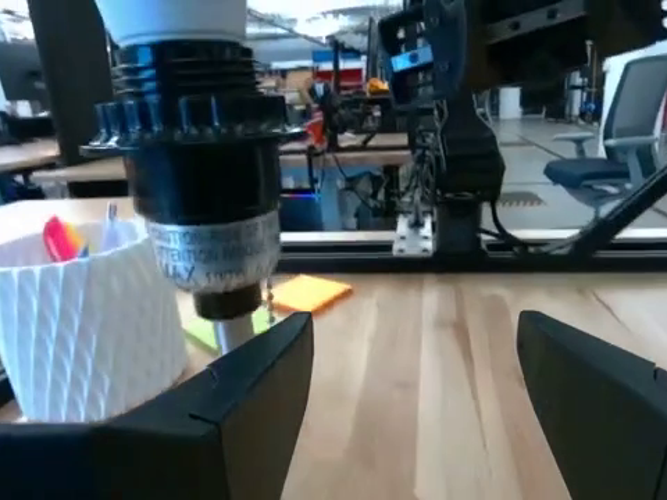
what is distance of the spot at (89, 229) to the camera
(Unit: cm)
38.6
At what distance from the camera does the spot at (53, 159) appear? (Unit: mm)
2372
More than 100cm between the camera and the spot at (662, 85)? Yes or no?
yes
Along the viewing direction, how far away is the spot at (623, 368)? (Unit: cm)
6.9
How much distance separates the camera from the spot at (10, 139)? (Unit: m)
3.417
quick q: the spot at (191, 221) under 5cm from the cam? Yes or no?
no
